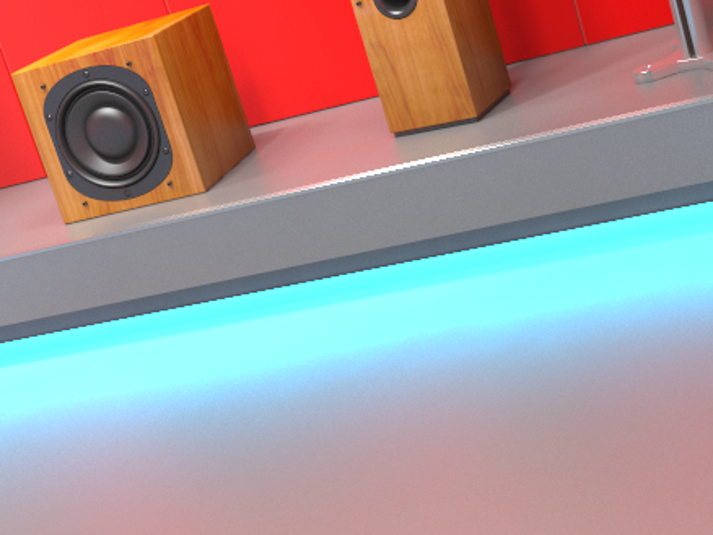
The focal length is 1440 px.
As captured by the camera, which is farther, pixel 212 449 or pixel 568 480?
pixel 212 449

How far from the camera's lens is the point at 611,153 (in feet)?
8.80

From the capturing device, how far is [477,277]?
2.85 m

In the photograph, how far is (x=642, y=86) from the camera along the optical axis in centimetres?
285

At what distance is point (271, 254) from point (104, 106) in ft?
1.74

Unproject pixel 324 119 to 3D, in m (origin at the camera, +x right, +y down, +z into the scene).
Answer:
(-0.08, -0.36, 3.52)

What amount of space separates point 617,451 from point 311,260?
107 centimetres

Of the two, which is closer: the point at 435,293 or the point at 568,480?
the point at 568,480

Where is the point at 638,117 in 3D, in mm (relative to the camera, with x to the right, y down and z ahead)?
(515, -274, 2645)

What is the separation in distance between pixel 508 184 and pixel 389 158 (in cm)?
28

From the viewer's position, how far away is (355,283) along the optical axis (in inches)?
120

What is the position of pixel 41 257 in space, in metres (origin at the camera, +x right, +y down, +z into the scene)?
(-0.68, -0.02, 3.08)

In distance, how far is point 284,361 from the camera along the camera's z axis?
2.71 metres

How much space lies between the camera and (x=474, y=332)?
8.42 feet

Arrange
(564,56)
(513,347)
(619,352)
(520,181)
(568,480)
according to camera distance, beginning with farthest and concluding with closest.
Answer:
(564,56) → (520,181) → (513,347) → (619,352) → (568,480)

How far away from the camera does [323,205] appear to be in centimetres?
287

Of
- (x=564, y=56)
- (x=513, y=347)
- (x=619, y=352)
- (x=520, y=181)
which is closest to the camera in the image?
(x=619, y=352)

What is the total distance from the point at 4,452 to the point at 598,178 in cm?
122

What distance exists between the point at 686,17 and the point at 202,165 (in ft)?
3.48

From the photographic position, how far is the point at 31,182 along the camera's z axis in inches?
154

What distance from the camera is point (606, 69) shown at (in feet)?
10.2

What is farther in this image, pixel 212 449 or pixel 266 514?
pixel 212 449

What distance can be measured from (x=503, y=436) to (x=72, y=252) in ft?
4.15
